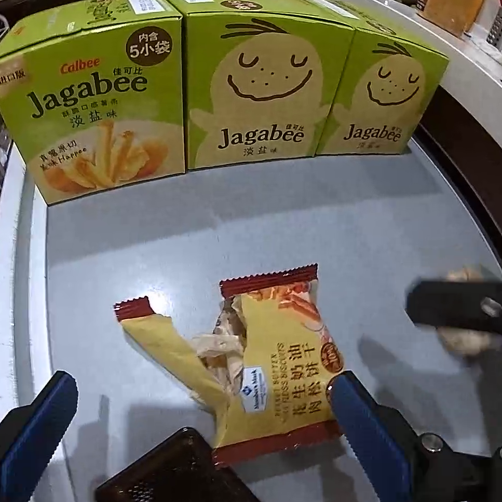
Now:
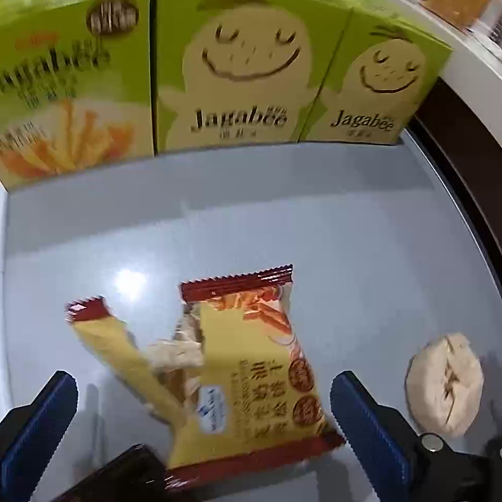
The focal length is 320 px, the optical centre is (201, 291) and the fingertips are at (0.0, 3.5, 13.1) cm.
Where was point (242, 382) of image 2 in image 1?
[280, 363]
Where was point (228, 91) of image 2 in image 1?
[250, 111]
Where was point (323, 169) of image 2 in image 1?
[339, 179]
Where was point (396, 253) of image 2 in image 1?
[411, 252]
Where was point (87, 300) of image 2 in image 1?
[133, 300]
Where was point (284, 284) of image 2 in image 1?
[311, 280]
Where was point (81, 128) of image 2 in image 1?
[120, 146]
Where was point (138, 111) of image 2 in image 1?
[172, 131]
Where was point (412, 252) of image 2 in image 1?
[425, 250]
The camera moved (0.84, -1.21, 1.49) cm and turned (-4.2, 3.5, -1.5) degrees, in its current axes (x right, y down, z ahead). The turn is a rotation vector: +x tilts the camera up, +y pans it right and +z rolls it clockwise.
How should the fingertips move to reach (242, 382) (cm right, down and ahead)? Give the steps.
In image 1: (280, 363)
Lens distortion: small
With the camera's turn undone = (280, 363) rotated by (4.2, -3.5, 1.5) degrees = (257, 340)
Shift in y = 340 - 382 = -42 px
Pixels from centre = 340 - 291 = 49 px
Depth = (focal length × move down - pixels from centre × move ahead) / shift = (320 × (-1.21) - 49 × 1.49) / (-42) = (-387.2 - 73.01) / (-42) = -460.21 / (-42) = 11.0 cm
Right of the camera = (x - centre x) × depth / focal length = (242 - 201) × 11.0 / 320 = 1.4 cm
Down from the camera = (y - centre y) × depth / focal length = (382 - 291) × 11.0 / 320 = 3.1 cm
From the fingertips = (right, down, depth) - fingertips = (1.4, 3.1, 11.0) - (0.0, 3.5, 13.1) = (1.4, -0.4, -2.1) cm
Between the fingers? yes
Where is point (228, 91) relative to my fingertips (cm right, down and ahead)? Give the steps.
In image 1: (250, 111)
Lens distortion: too large to triangulate
Depth ≈ 15.4 cm
Right of the camera ≈ 1.5 cm
Down from the camera ≈ -11.2 cm
From the fingertips = (right, down, depth) - fingertips = (1.5, -11.2, 15.4) - (0.0, 3.5, 13.1) = (1.5, -14.7, 2.3) cm
Between the fingers? no
